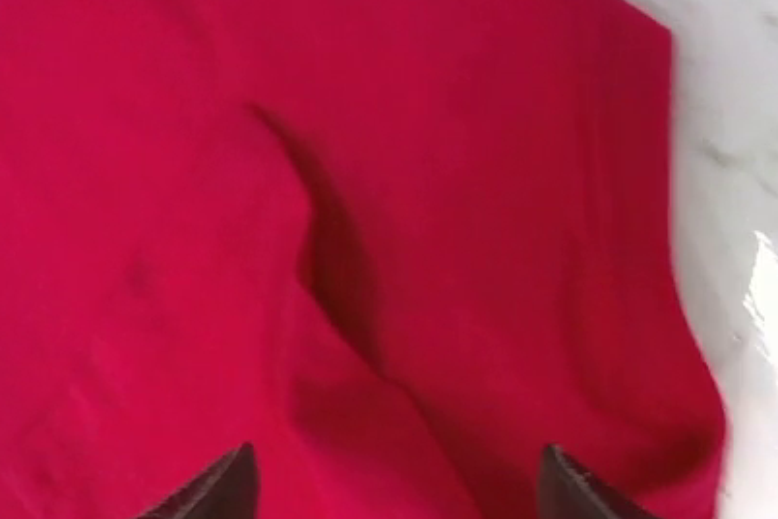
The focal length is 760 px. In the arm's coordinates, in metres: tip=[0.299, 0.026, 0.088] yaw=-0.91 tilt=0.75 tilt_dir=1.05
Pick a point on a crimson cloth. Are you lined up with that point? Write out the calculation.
Crimson cloth: at (169, 179)
Spot straight below the gripper: (480, 396)
Gap right in the picture ≈ -0.095 m
Gap up in the picture ≈ 0.061 m
Picture right, in the arm's axes = (cos(yaw), sin(yaw)) = (cos(-0.91), sin(-0.91)) = (0.614, -0.790)
Picture up, in the arm's axes = (-sin(yaw), cos(yaw)) = (0.790, 0.614)
Move = gap right * picture right + gap up * picture up = -0.095 * (0.614, -0.790) + 0.061 * (0.790, 0.614) = (-0.010, 0.113) m
Target = tip + move = (0.299, 0.026) + (-0.010, 0.113) = (0.289, 0.139) m
Length of the move = sqrt((-0.010)^2 + 0.113^2) = 0.113 m
Lined up (within 0.02 m)? 0.113 >= 0.02, so no
